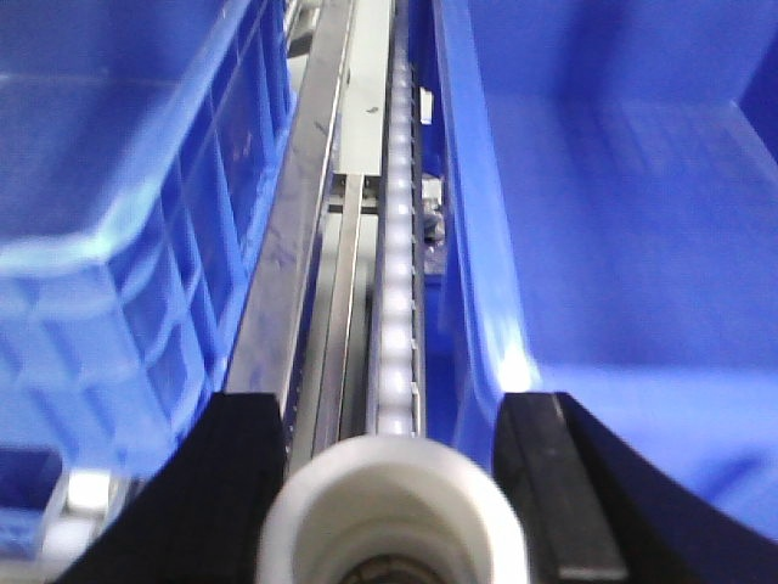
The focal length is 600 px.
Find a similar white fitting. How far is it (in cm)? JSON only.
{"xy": [395, 511], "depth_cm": 9.4}
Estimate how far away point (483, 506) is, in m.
0.084
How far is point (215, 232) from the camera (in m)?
0.352
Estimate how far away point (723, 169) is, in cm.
54.0
